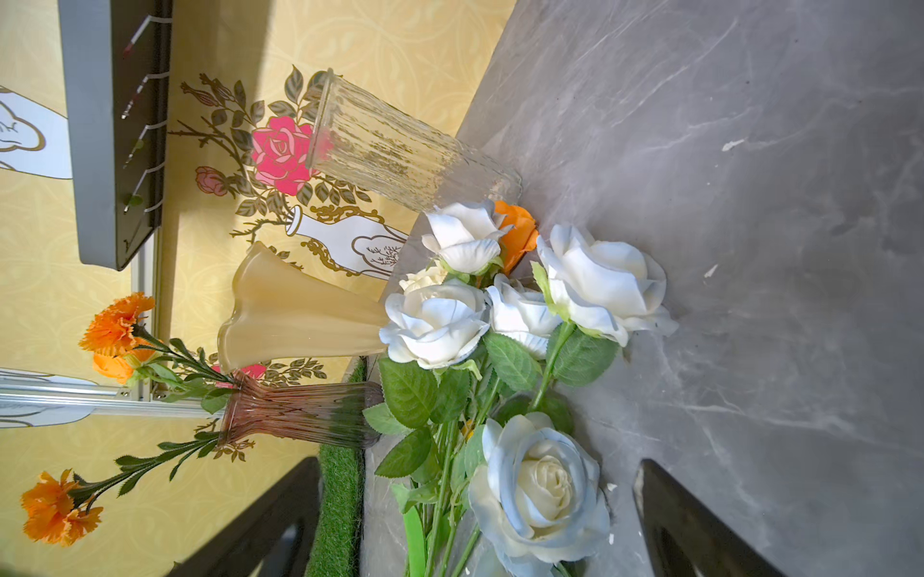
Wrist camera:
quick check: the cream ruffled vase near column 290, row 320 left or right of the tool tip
left
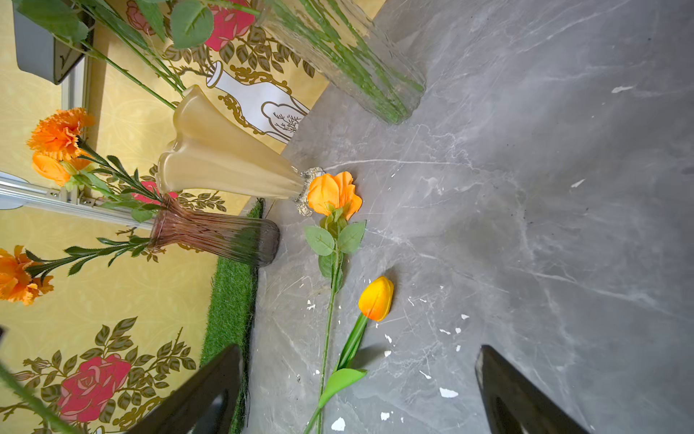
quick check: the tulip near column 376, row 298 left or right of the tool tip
right
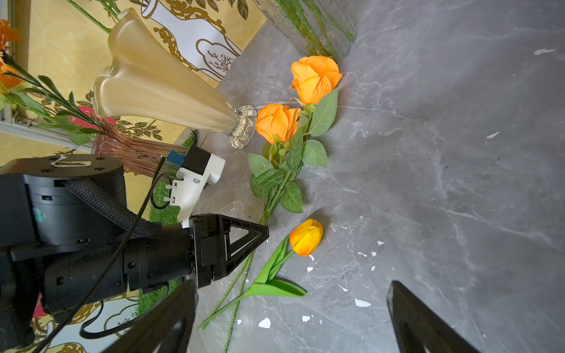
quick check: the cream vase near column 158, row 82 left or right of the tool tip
left
